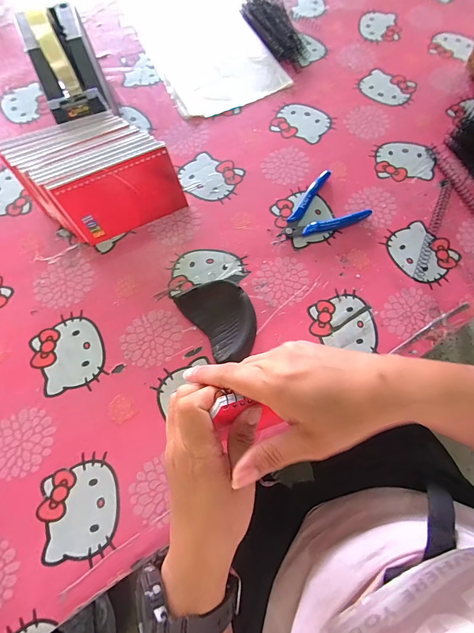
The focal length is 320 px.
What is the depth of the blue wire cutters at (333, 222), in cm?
41.0
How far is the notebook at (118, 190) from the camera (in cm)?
37.9
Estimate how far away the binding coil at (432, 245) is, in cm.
41.2
